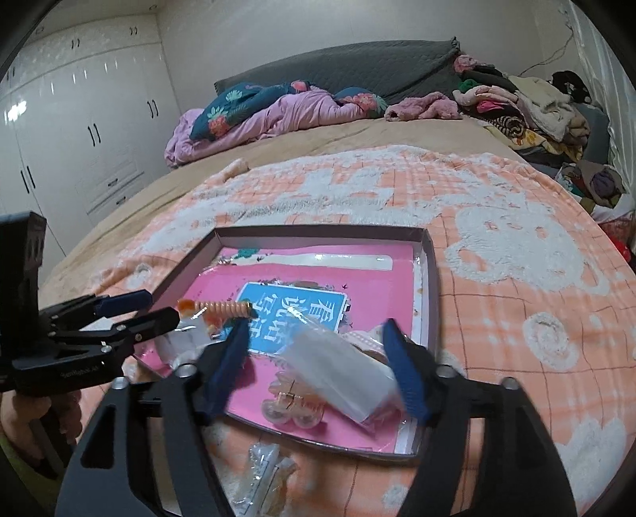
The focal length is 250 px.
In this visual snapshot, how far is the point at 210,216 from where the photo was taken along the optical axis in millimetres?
481

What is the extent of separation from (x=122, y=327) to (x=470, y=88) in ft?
5.81

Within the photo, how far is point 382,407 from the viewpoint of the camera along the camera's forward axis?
0.413ft

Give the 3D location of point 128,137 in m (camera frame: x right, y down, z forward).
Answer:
(-1.864, -1.236, 1.653)

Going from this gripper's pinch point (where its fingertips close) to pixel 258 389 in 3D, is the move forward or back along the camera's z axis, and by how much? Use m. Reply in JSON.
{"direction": "forward", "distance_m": 0.051}

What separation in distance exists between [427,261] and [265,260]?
0.666 feet

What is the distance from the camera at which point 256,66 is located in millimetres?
1697

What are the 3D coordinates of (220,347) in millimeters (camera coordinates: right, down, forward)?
(-38, 35, 88)

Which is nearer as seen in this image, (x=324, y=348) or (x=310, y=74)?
(x=324, y=348)

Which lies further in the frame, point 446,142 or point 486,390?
point 446,142

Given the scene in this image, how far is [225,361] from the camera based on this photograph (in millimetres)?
82

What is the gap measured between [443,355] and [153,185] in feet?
5.07

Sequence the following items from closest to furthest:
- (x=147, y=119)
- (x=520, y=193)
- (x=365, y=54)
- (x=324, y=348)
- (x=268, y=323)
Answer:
(x=324, y=348), (x=268, y=323), (x=520, y=193), (x=365, y=54), (x=147, y=119)

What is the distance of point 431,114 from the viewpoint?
1.01 meters

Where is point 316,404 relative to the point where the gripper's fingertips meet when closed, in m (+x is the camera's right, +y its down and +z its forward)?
(-0.001, 0.060, 0.015)

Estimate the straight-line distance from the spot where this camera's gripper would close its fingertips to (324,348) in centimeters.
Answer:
2.3

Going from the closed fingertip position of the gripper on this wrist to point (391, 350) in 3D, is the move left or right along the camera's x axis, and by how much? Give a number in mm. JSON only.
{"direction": "right", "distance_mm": 33}

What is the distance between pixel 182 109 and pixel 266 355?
310.9 centimetres

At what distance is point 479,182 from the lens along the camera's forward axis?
1.280ft

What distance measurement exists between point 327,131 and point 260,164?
47.8cm

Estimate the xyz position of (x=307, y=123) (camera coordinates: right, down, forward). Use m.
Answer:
(-0.047, -0.787, 1.232)

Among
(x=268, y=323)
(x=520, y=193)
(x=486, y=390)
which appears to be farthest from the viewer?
(x=520, y=193)

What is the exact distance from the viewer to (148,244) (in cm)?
47.0

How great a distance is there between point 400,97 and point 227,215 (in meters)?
1.69

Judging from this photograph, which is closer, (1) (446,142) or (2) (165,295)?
(2) (165,295)

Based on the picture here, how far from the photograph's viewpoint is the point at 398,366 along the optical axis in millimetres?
91

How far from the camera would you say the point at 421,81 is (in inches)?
51.59
